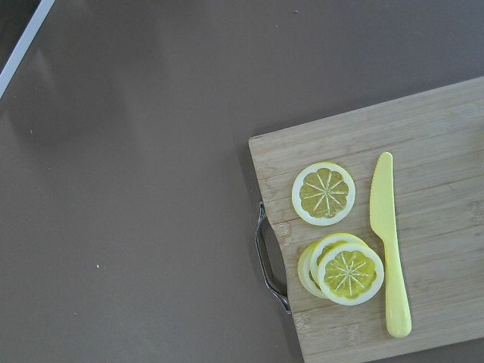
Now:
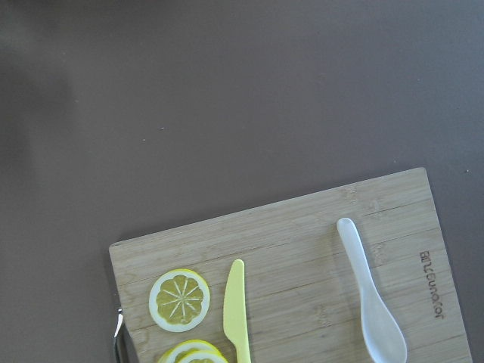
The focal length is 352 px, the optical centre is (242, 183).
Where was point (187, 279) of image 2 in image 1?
[331, 172]
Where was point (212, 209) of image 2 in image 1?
[353, 101]
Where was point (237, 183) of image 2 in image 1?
[381, 71]
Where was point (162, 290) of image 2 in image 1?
[306, 183]
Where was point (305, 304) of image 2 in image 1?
[458, 200]
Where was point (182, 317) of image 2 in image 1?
[326, 211]
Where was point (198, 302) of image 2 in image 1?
[343, 196]
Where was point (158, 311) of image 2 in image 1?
[301, 205]
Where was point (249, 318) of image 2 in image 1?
[397, 213]
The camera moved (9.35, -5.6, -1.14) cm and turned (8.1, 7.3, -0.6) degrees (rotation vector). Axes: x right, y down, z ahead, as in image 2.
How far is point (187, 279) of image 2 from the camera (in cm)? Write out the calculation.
Same point in image 1: (331, 172)
Lens distortion: small
With the camera's turn undone = (331, 172) rotated by (-8.1, -7.3, 0.6) degrees = (285, 222)
Shift in x = 285 - 187 = 98 px
Pixels from centre = 285 - 242 = 43 px
Depth = (focal length · move right - pixels from centre · move ahead) / shift = (352 · 9.35 - 43 · (-1.14)) / 98 = (3291.2 - (-49.02)) / 98 = 3340.22 / 98 = 34.1 cm
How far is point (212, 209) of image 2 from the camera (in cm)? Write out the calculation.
Same point in image 1: (353, 101)
Lens distortion: small
With the camera's turn undone = (353, 101) rotated by (-8.1, -7.3, 0.6) degrees = (304, 155)
Shift in x = 304 - 212 = 92 px
Pixels from centre = 304 - 242 = 62 px
Depth = (focal length · move right - pixels from centre · move ahead) / shift = (352 · 9.35 - 62 · (-1.14)) / 92 = (3291.2 - (-70.68)) / 92 = 3361.88 / 92 = 36.5 cm
